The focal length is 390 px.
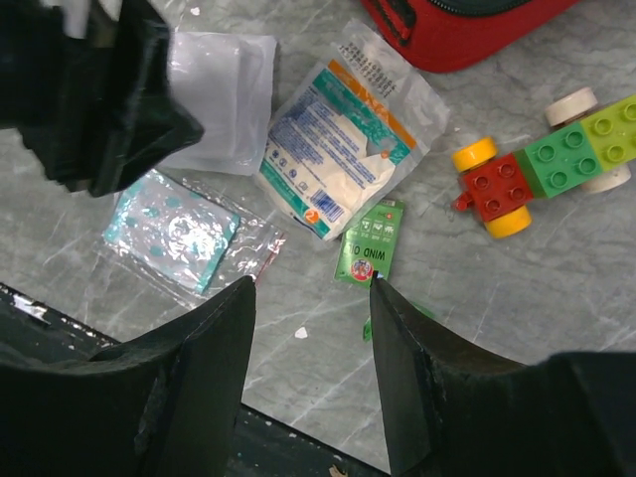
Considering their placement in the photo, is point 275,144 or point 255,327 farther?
point 255,327

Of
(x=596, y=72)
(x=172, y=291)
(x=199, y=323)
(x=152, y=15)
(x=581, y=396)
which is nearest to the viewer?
(x=581, y=396)

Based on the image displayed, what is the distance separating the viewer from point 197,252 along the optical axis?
29.0cm

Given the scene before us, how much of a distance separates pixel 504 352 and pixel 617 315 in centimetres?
7.9

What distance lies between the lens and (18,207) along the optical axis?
308 mm

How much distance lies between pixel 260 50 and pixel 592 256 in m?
0.269

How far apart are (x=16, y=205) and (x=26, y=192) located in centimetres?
1.4

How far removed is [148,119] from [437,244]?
0.642 feet

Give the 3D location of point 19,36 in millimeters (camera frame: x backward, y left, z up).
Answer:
(-138, 109, 71)

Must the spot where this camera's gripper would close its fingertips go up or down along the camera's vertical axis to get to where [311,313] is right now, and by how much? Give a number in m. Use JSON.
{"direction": "down", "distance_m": 0.038}

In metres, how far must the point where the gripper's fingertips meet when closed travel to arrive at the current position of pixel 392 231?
0.120

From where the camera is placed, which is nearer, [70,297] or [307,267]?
[307,267]

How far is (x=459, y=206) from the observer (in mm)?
244

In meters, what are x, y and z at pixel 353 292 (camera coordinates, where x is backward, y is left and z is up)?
(-0.283, -0.020, -0.041)

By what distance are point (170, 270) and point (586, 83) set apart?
0.317 m

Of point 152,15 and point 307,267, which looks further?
point 307,267

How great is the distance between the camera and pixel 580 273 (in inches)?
10.37

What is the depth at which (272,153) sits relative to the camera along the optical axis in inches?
10.66

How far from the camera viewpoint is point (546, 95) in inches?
10.00

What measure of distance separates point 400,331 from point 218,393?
0.048 m

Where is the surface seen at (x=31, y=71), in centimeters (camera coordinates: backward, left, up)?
(-14.5, 11.1, 6.2)

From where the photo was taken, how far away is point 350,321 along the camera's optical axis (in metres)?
0.285

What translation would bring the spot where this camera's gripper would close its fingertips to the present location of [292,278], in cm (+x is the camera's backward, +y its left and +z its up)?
(-13.8, 1.9, -1.3)

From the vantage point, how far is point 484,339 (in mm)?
275

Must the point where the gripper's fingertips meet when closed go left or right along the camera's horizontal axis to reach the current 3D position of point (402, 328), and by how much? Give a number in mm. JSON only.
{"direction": "right", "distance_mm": 24}

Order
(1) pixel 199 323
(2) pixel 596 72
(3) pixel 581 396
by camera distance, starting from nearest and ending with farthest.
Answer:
(3) pixel 581 396 < (1) pixel 199 323 < (2) pixel 596 72

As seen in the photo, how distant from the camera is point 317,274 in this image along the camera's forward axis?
28.5 cm
